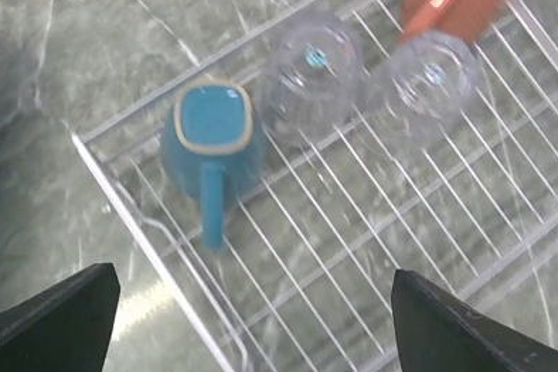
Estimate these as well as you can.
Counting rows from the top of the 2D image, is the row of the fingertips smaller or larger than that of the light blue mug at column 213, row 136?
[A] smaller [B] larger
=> B
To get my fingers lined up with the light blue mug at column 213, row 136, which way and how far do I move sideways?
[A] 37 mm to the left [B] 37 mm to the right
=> A
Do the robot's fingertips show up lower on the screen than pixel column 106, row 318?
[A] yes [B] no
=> B
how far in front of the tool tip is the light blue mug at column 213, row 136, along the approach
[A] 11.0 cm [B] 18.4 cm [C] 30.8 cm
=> B
